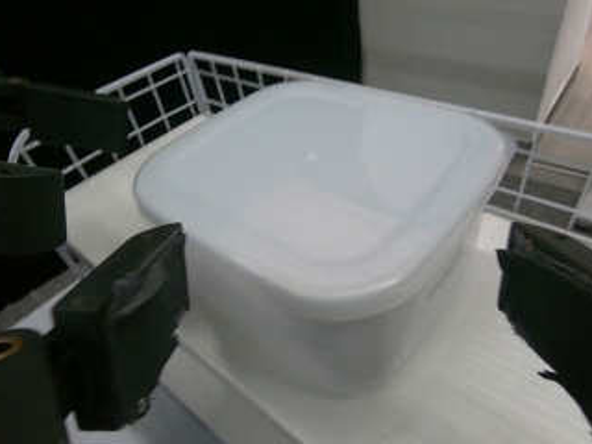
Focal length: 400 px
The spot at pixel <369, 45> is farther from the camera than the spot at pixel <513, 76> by 0.3 meters.
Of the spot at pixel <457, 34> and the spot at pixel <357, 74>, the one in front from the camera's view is the spot at pixel <457, 34>.
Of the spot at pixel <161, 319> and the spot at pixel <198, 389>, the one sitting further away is the spot at pixel <198, 389>.
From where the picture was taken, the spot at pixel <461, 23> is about 1.5 meters away.
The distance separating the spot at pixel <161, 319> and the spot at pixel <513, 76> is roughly 1.7 meters.
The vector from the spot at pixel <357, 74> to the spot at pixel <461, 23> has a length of 0.5 meters.
